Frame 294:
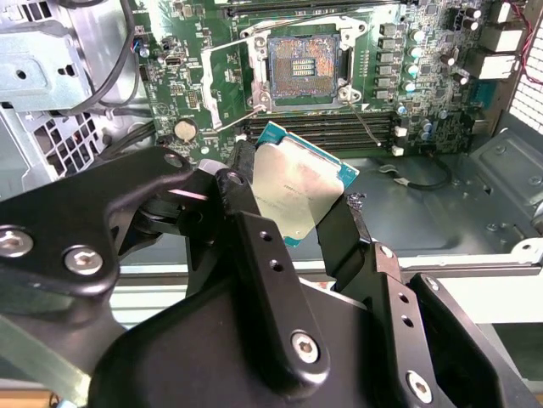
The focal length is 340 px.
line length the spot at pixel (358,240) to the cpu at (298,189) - 1.4 inches
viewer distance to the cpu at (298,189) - 5.7 inches
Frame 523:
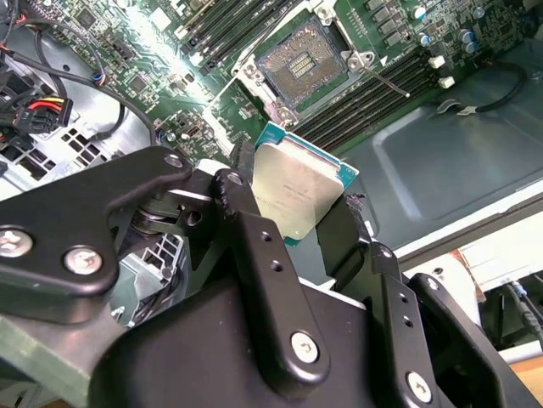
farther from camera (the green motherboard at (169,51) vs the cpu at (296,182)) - the green motherboard
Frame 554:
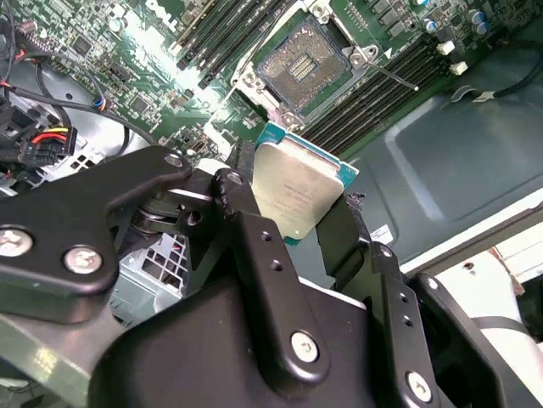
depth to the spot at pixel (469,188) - 7.8 inches
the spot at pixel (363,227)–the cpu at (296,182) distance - 1.3 inches
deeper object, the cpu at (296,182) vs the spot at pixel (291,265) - the cpu at (296,182)
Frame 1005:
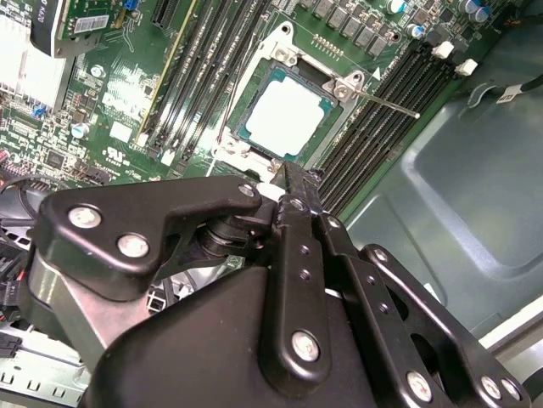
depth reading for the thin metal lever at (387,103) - 8.7 inches
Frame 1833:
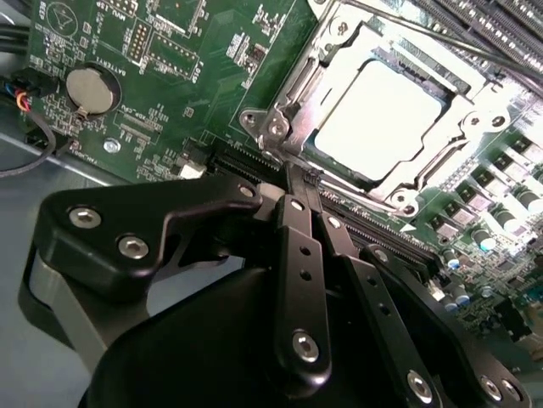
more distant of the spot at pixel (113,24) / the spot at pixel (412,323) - the spot at pixel (113,24)
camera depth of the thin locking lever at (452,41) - 5.0 inches
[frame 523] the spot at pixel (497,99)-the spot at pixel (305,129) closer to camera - the spot at pixel (497,99)
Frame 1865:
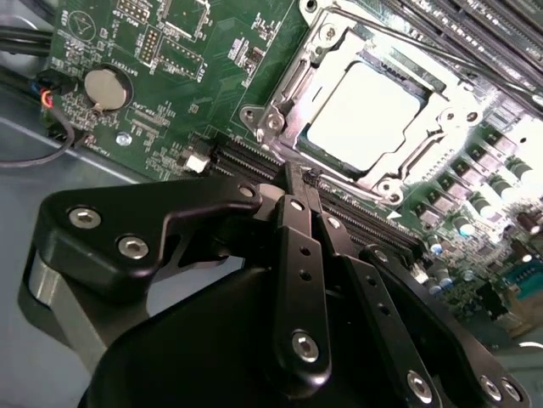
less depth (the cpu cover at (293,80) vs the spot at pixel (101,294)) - the spot at pixel (101,294)
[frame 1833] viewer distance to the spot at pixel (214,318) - 2.7 inches
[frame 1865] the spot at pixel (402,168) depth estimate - 6.9 inches
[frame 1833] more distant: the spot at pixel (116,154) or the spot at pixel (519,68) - the spot at pixel (116,154)
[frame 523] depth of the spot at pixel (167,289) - 13.2 inches
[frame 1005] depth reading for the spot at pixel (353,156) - 9.7 inches
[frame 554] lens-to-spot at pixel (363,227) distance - 5.3 inches
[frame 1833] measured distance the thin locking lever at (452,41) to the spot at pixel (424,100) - 0.9 inches
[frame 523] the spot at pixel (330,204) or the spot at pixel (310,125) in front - the spot at pixel (330,204)
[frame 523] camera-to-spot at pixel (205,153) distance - 12.9 inches
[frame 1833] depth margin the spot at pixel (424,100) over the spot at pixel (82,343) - 2.8 inches
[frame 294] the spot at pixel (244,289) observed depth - 3.0 inches
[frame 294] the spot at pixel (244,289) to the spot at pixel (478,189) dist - 10.1 inches
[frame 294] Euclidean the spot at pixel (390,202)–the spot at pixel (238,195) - 8.3 inches
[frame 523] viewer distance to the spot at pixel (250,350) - 2.6 inches
